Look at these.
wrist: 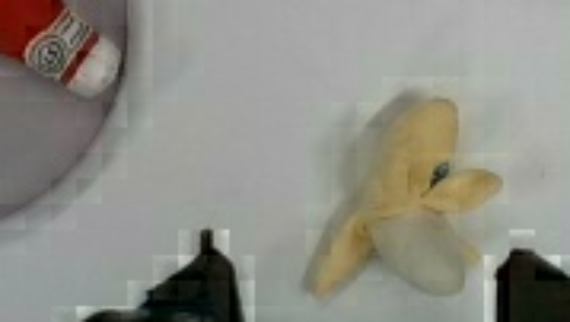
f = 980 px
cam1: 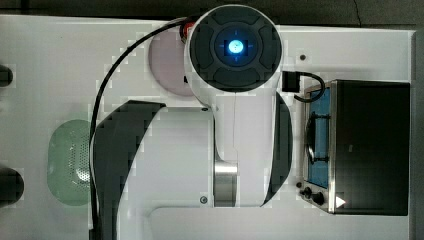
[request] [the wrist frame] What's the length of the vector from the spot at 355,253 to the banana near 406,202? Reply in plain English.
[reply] Measured in 3D, the distance from the spot at 355,253 to the banana near 406,202 is 4.2 centimetres.
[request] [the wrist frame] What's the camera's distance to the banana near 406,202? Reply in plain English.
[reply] Along the camera's viewing axis, the banana near 406,202 is 56.8 centimetres out.
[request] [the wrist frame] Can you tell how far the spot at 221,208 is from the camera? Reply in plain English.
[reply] The camera is separated from the spot at 221,208 by 57.4 centimetres.
